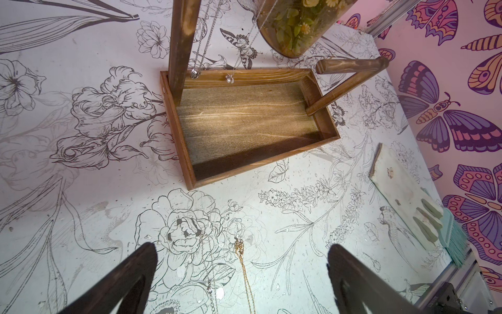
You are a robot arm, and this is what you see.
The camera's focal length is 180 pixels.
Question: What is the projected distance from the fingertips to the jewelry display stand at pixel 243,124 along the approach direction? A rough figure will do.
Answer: Approx. 23 cm

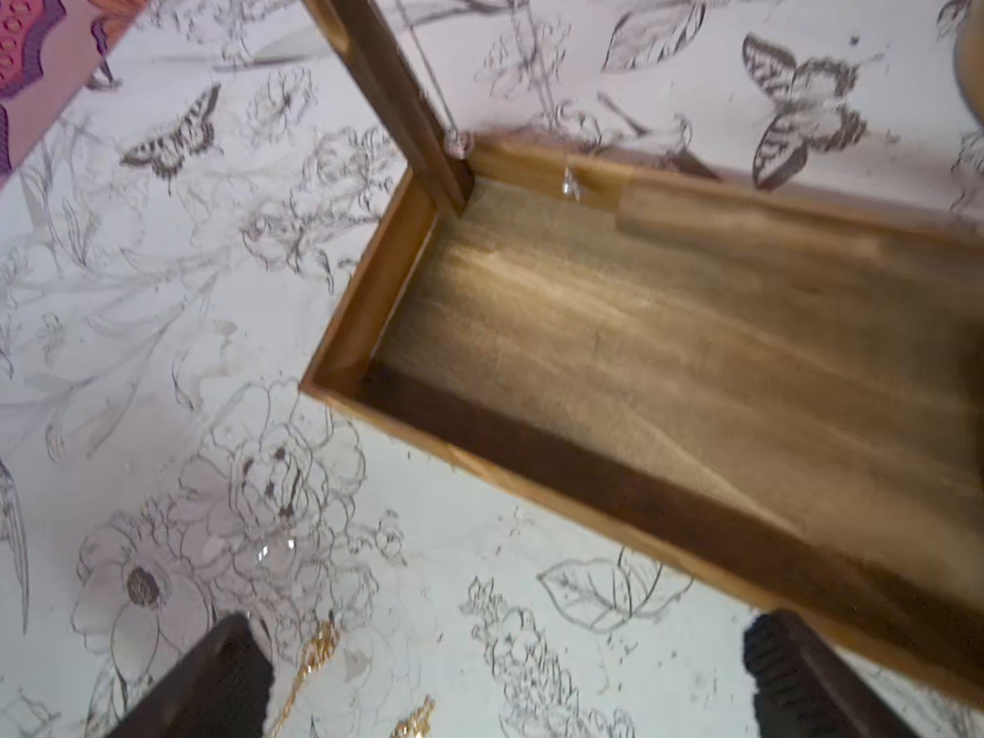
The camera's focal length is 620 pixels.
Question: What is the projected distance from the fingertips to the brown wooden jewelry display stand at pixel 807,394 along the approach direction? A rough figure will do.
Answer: Approx. 16 cm

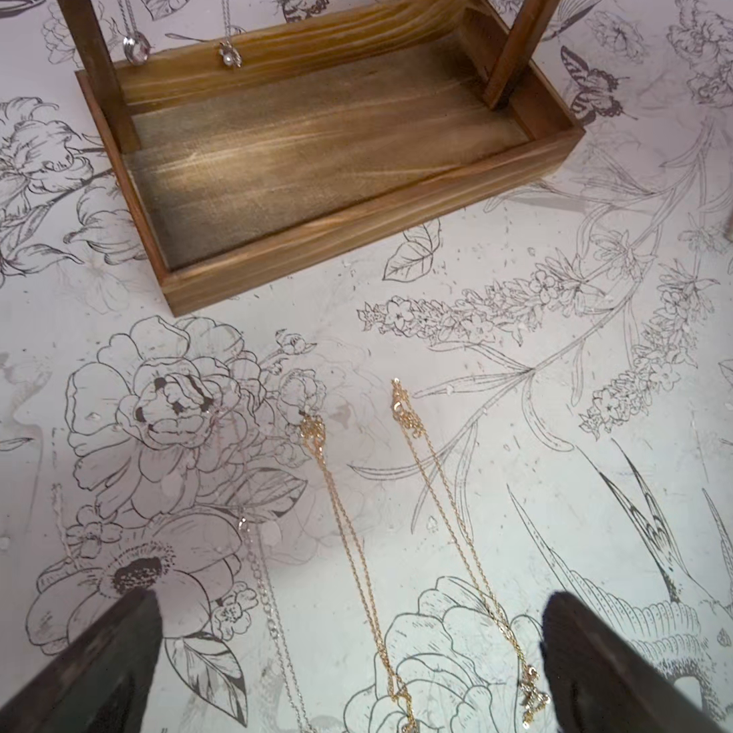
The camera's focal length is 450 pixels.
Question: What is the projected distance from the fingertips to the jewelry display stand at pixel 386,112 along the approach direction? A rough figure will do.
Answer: Approx. 32 cm

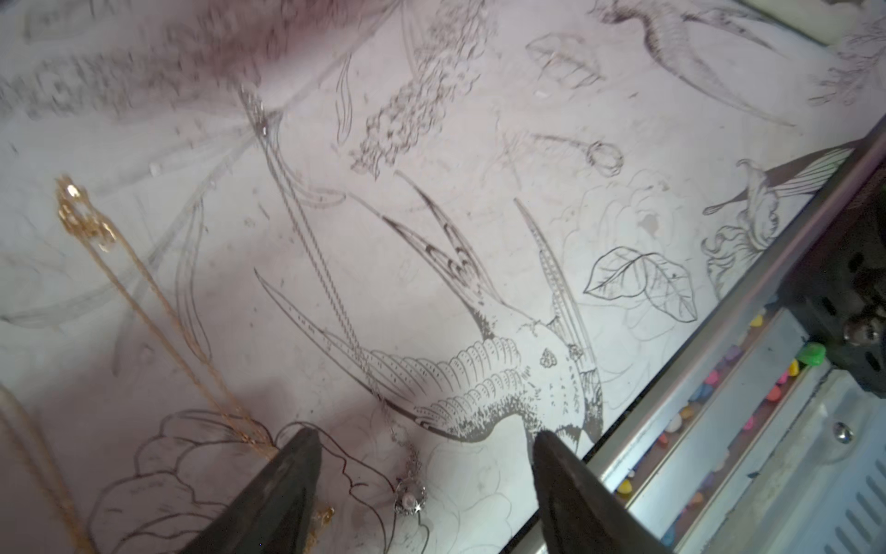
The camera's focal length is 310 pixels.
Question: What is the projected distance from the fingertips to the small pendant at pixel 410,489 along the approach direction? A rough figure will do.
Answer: Approx. 2 cm

